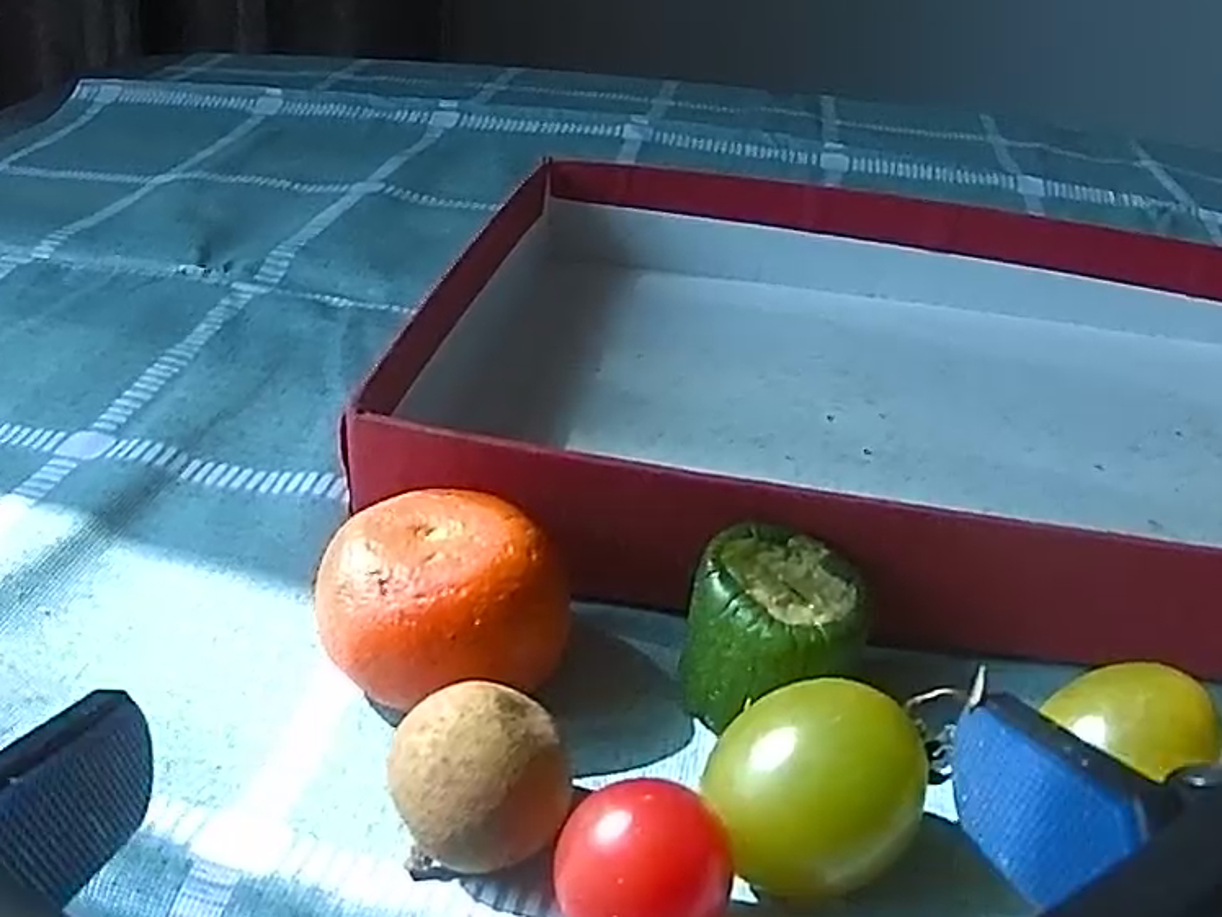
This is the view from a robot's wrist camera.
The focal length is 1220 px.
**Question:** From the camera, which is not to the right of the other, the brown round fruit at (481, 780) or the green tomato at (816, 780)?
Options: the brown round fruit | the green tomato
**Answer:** the brown round fruit

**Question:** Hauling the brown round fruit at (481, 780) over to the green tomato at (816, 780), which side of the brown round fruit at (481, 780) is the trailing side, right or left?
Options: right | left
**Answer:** left

